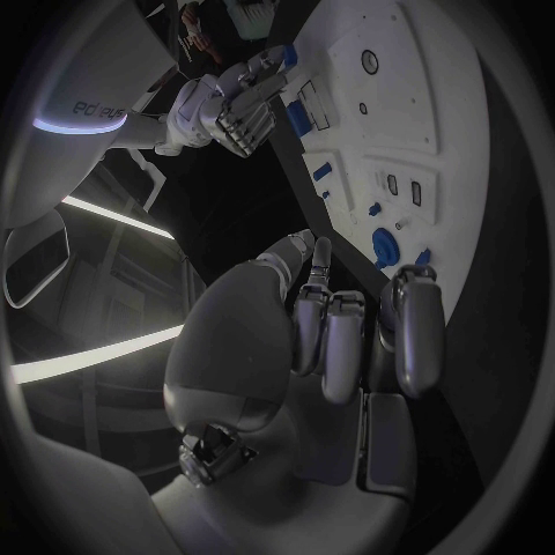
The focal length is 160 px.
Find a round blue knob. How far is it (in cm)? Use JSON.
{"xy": [386, 248], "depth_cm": 23.1}
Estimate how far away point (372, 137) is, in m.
0.141
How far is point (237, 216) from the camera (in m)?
1.300
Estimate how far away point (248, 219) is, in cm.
129.3
